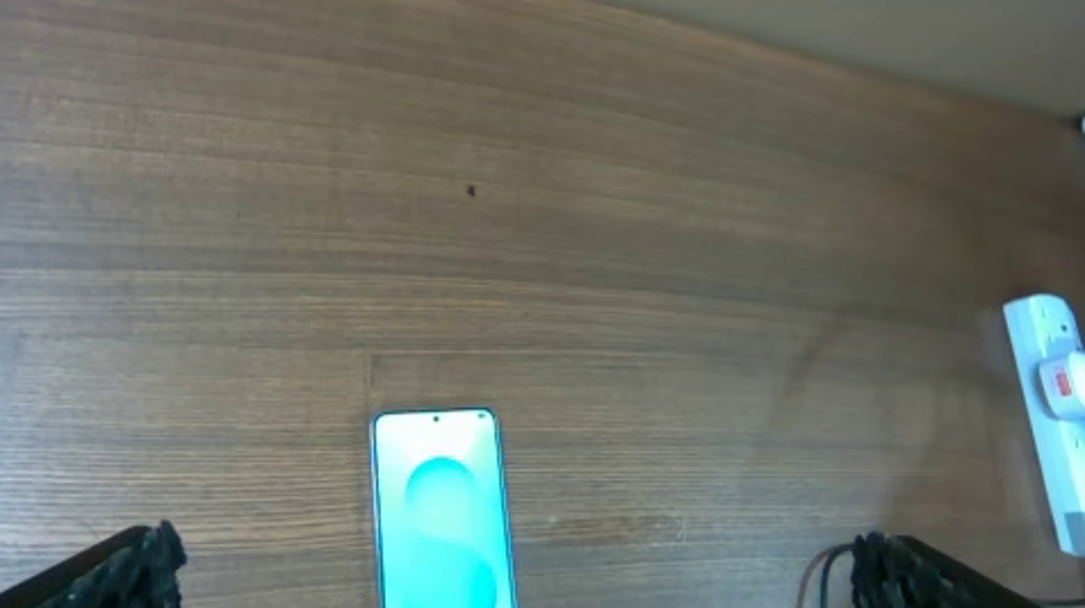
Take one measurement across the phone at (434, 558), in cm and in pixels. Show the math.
Actual size ≈ 6.9 cm
Opposite edges: (379, 563), (511, 553)
Apparent size = sqrt((511 - 379)^2 + (563 - 553)^2) = 132 px
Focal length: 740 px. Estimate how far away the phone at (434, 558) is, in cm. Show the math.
Distance = focal length * actual size / apparent size = 740 * 6.9 / 132 = 38.7 cm
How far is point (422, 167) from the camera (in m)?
0.451
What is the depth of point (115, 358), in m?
0.356
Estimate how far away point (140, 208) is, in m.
0.382
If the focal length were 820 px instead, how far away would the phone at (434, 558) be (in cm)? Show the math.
Distance = focal length * actual size / apparent size = 820 * 6.9 / 132 = 42.9 cm
